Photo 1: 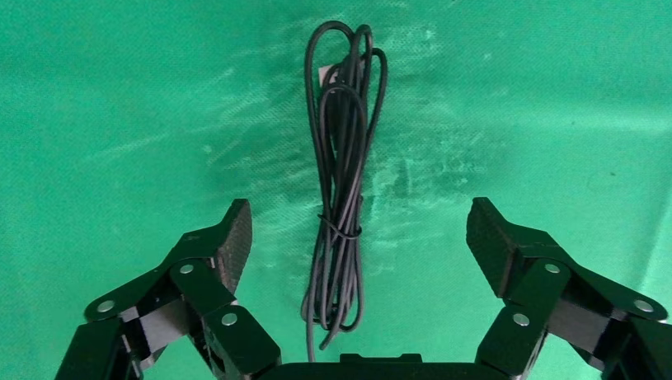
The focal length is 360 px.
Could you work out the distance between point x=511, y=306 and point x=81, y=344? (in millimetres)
~99 mm.

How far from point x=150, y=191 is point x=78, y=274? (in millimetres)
~58 mm.

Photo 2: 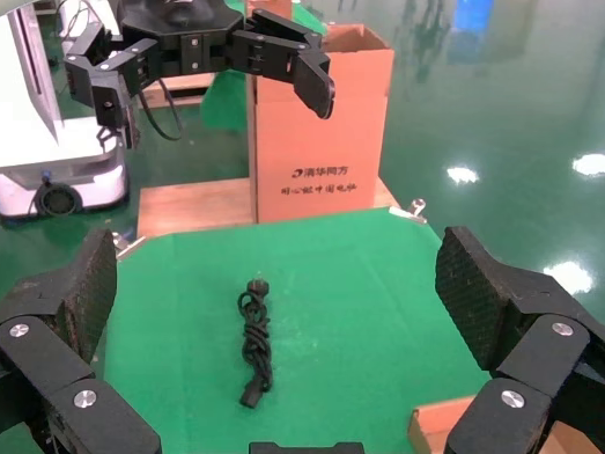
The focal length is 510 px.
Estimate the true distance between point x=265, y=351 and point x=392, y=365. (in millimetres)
~180 mm.

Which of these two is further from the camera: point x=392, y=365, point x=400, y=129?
Point x=400, y=129.

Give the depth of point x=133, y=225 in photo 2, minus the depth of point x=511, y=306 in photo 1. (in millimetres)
2239 mm.

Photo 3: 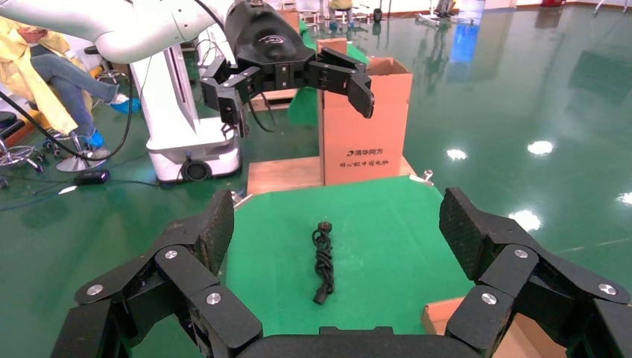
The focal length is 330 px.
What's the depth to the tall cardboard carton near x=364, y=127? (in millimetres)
~1607 mm.

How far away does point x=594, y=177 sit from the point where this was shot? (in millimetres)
~2088 mm.

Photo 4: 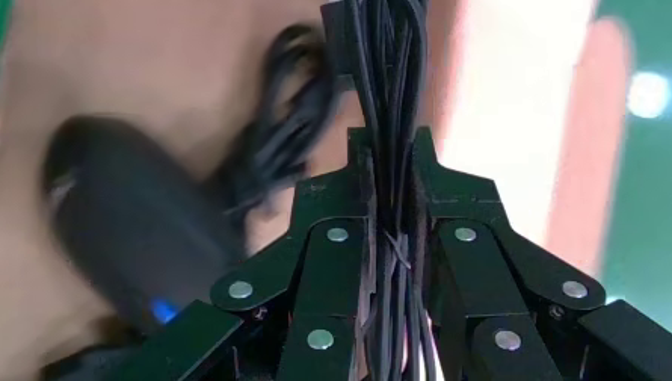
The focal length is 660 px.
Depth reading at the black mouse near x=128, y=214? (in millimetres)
~250 mm.

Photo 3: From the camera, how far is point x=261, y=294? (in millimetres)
~678 mm.

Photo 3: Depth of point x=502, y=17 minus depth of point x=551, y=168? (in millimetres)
~3757 mm.

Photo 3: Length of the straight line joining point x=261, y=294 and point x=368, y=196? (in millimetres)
~428 mm.

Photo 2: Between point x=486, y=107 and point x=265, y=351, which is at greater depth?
Point x=486, y=107.

